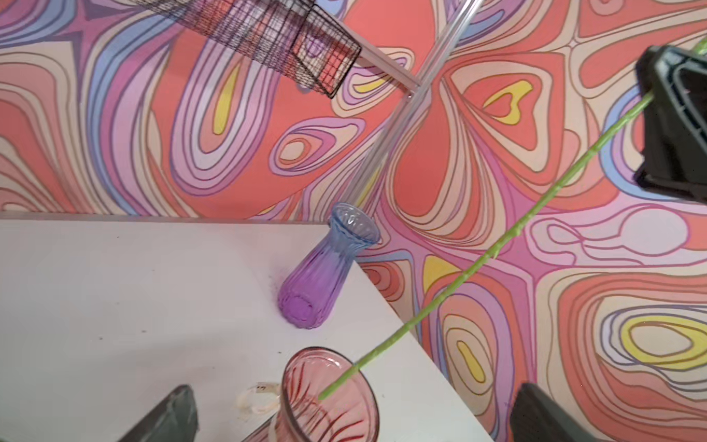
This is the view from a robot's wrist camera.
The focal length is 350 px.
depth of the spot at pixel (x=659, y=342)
616 mm from the camera.
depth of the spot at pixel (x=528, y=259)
748 mm from the camera.
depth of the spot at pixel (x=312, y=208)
1006 mm from the camera.
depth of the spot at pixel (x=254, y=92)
674 mm from the camera.
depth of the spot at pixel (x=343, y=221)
584 mm from the camera.
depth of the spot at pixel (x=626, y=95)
646 mm from the camera.
